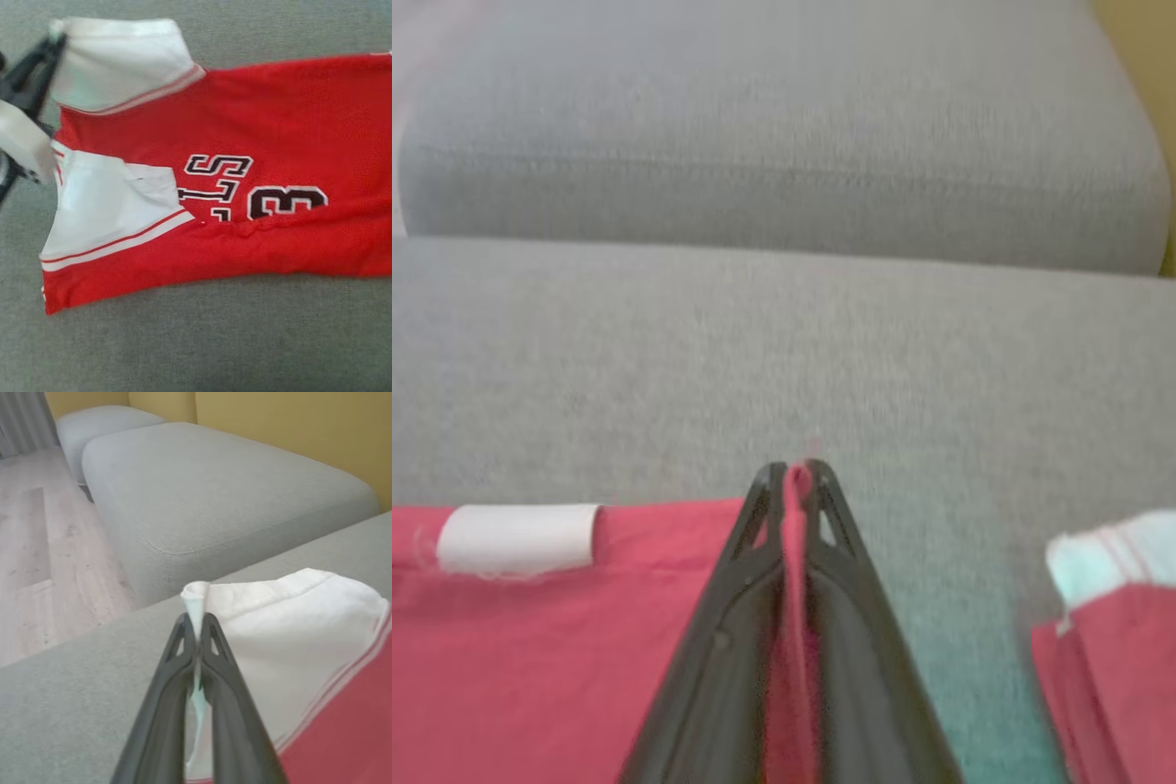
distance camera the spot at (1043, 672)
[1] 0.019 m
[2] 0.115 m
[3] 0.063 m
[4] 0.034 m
[2]

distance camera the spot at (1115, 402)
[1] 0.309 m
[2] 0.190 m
[2]

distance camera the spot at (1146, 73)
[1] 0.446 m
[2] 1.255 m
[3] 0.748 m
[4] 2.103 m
[1]

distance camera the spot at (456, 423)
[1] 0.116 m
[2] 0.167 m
[2]

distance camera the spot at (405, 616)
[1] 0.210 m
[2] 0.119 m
[2]

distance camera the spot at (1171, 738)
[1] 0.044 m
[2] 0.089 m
[2]

